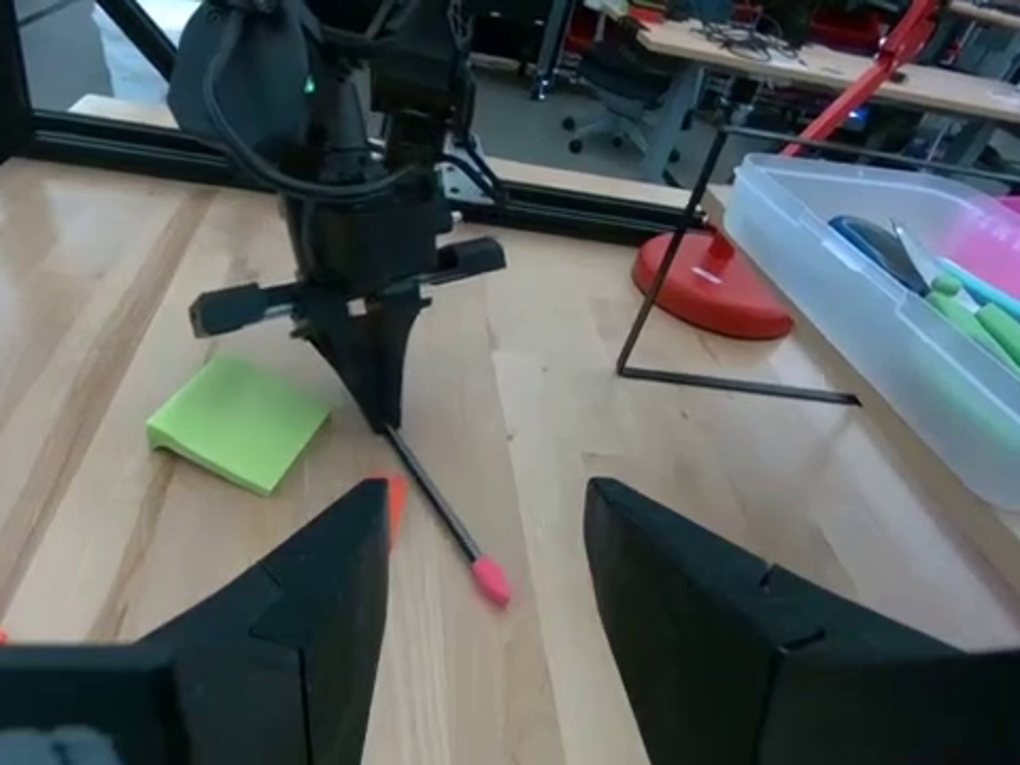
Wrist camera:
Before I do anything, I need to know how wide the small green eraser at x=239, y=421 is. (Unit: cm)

8

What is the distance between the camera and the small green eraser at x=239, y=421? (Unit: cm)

38

